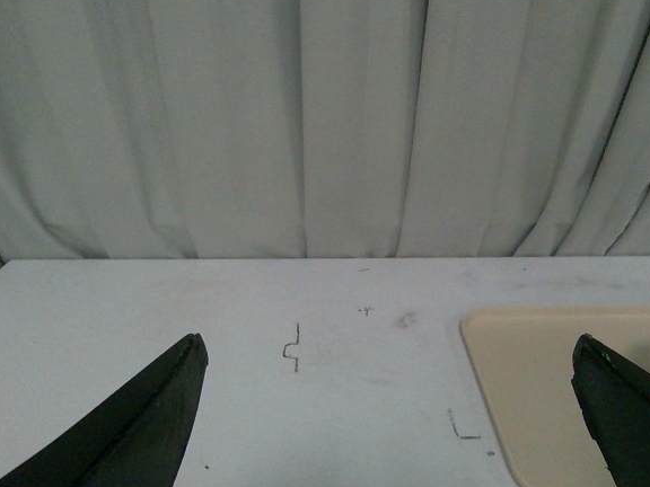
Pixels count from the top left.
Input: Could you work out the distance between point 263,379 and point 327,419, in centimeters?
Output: approx 7.7 cm
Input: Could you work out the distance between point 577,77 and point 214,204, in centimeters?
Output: approx 42.7 cm
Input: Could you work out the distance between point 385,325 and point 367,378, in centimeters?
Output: approx 8.1 cm
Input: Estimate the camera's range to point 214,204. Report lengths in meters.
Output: Point 214,204 sits about 0.542 m away.
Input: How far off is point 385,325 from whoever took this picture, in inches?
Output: 19.4 in, roughly.
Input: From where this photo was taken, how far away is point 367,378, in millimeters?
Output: About 427 mm.
